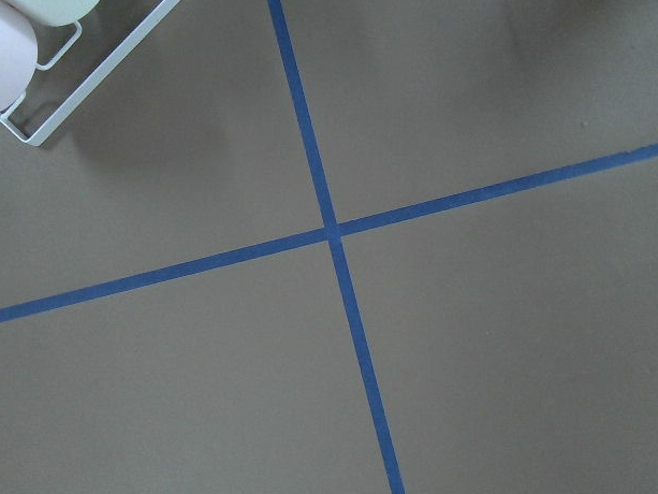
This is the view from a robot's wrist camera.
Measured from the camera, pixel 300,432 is 39 centimeters away.
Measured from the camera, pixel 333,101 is 39 centimeters away.
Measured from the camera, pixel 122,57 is 39 centimeters away.
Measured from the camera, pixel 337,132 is 39 centimeters away.
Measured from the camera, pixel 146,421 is 39 centimeters away.
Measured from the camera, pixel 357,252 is 39 centimeters away.
